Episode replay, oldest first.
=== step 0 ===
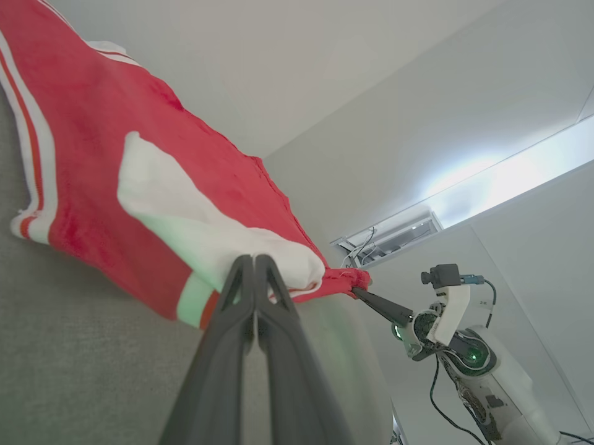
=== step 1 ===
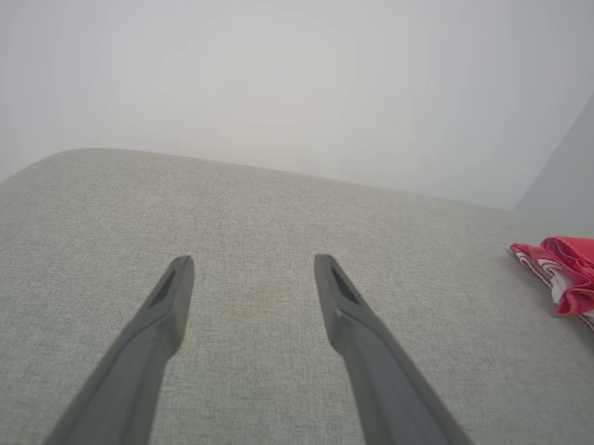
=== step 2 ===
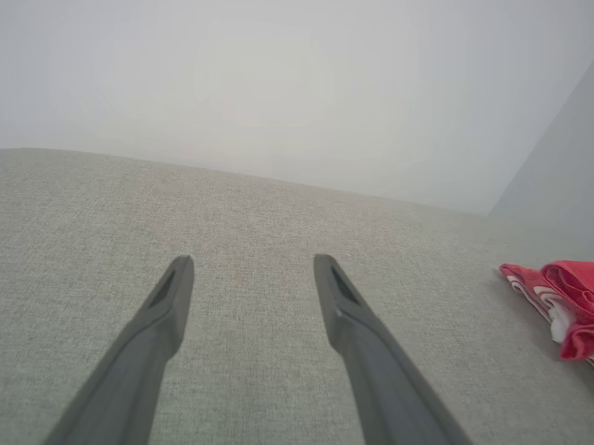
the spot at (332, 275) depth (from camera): 3.8 in
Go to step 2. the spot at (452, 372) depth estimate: 8.6 in
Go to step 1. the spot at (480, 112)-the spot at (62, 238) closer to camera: the spot at (62, 238)
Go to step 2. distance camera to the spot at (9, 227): 8.6 in
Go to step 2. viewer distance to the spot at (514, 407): 8.4 in
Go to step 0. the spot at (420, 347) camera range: 18.3 in
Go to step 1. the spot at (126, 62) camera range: 20.9 in
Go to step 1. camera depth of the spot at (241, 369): 7.7 in
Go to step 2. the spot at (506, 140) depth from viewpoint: 26.9 in
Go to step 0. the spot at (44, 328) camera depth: 4.9 in
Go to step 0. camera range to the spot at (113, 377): 5.6 in
